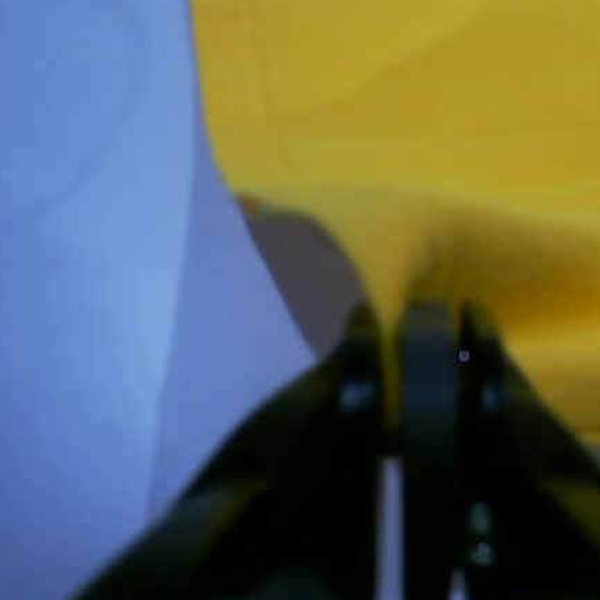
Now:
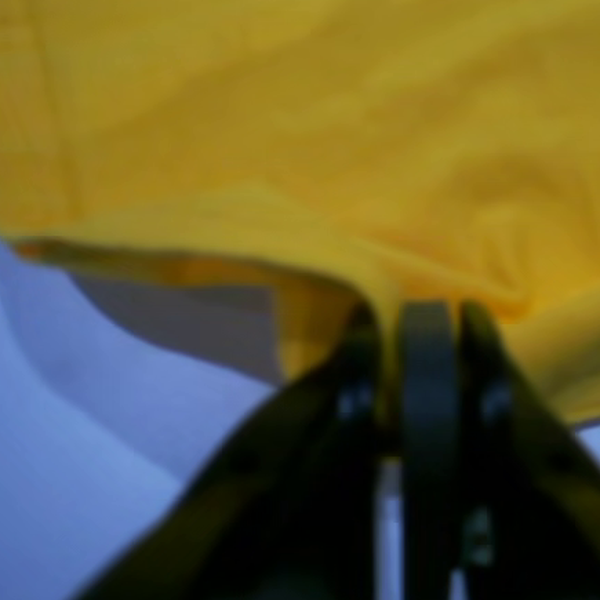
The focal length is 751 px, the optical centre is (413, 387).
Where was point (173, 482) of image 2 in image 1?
hidden
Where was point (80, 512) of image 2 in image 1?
hidden
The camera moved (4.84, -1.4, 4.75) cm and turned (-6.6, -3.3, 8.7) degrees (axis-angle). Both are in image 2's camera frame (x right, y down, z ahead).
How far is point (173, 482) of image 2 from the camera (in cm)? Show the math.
Same point in image 1: hidden, so can't triangulate
Depth by eye ≈ 15.9 cm
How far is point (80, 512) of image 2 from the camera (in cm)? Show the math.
Same point in image 1: hidden, so can't triangulate
Depth by eye ≈ 15.9 cm
